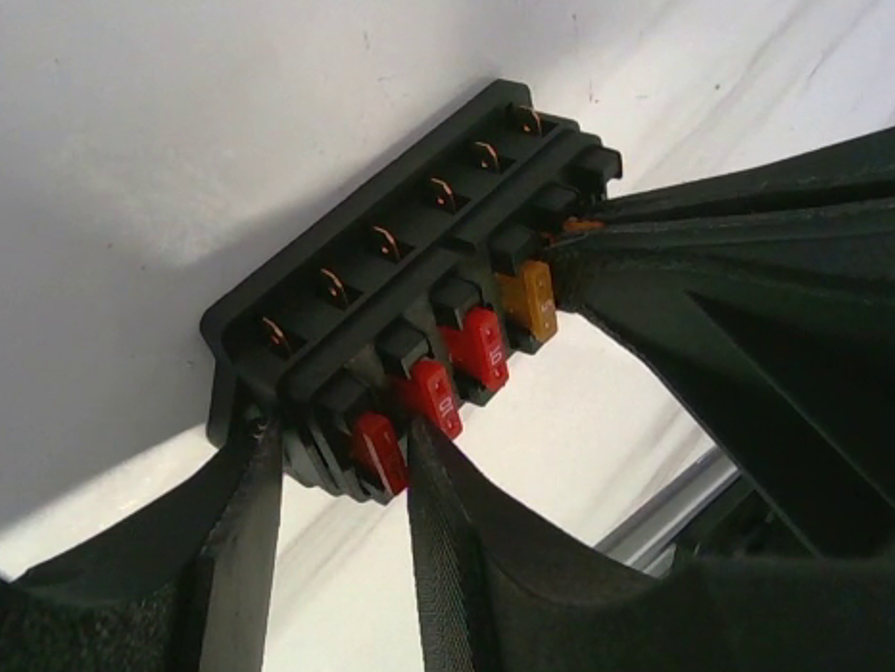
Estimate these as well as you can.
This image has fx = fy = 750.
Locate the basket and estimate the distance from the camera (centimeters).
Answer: No basket visible.
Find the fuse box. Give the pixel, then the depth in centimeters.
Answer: <402, 283>, 14.4 centimeters
